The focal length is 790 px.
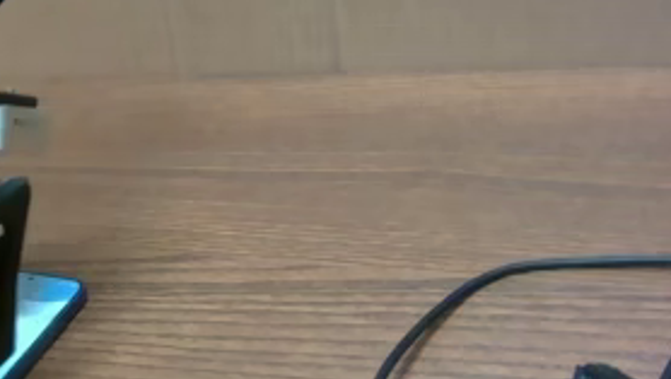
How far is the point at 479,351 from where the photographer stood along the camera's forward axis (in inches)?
14.56

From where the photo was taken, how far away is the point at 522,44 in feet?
1.999

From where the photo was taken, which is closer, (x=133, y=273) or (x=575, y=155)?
(x=133, y=273)

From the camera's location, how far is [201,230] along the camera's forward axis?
1.537 ft

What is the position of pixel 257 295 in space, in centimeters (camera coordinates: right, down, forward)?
(-4.2, 5.5, 41.3)

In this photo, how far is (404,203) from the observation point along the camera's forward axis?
47.7 centimetres

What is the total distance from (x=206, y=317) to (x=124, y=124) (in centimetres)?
26.1

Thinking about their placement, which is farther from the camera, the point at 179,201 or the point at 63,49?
the point at 63,49

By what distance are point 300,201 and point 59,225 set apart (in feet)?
0.511

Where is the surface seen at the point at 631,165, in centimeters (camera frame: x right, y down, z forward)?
(16.6, -1.6, 48.9)

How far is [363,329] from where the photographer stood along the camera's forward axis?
386mm

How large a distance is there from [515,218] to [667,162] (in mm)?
102

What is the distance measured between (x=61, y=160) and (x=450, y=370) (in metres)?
0.339

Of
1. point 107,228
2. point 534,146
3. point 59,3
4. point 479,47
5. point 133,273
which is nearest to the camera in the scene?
point 133,273

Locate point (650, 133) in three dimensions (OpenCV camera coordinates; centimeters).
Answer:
(18.8, -3.6, 52.0)

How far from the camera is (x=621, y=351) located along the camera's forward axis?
36.4 cm

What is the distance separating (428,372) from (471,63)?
0.325 m

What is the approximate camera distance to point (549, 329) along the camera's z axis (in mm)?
378

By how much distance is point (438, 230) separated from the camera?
450 millimetres

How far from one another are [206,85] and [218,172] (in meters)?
0.156

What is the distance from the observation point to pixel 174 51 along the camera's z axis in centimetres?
67.4

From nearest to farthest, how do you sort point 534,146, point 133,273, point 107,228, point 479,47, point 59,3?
point 133,273 < point 107,228 < point 534,146 < point 479,47 < point 59,3

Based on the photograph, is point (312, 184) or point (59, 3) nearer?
point (312, 184)
